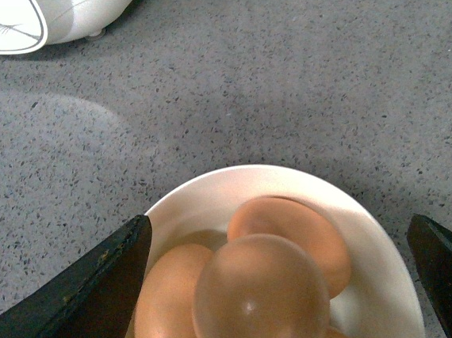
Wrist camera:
Would moving the gripper right in the camera's view bring it closer to the white appliance at 50,1?
No
If I exchange the positions of the white appliance at 50,1 and the egg at 277,216, which way does the egg at 277,216 travel in this photo, right or left?
Left
Would it be incorrect to say the egg at 277,216 sits farther from the lens than the white appliance at 50,1?
Yes
Ignoring the half of the frame that the part of the white bowl at 377,308 is missing from, which half remains to look at, left or right?
Right
